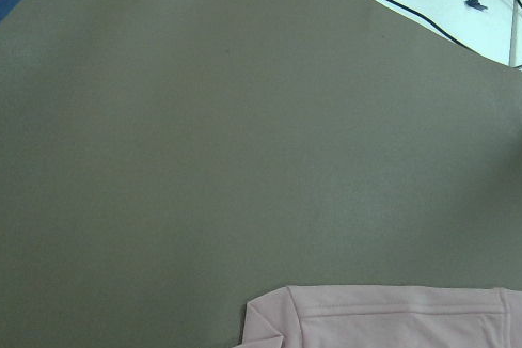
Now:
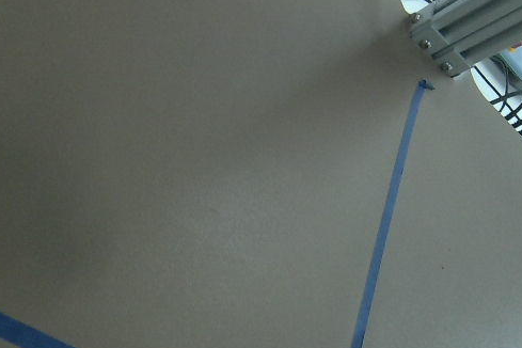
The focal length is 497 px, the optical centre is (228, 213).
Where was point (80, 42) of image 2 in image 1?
[181, 246]
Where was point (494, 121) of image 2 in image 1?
out of view
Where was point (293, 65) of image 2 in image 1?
[431, 202]
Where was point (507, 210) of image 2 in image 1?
out of view
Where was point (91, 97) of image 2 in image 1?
[200, 311]
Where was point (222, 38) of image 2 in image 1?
[341, 194]
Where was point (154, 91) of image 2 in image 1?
[271, 282]
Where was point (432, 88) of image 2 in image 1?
out of view
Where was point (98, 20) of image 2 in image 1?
[198, 215]
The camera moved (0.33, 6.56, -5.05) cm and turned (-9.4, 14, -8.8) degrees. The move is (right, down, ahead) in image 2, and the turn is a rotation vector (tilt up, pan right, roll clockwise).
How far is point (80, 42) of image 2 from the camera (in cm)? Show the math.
In image 1: (181, 246)
Lens distortion: small
With the camera's turn undone = (181, 246) rotated by (9.4, -14, 8.8) degrees = (54, 146)
Shift in y = 146 − 42 = 104 px
Pixels from centre = 146 − 213 = -67 px
Depth = (focal length × move down − pixels from centre × move ahead) ÷ shift = (497 × 6.56 − (-67) × (-5.05)) ÷ 104 = (3260.32 − 338.35) ÷ 104 = 2921.97 ÷ 104 = 28.1 cm
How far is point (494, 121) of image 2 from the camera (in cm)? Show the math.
In image 1: out of view, so can't triangulate
Depth by eye ≈ 51.6 cm
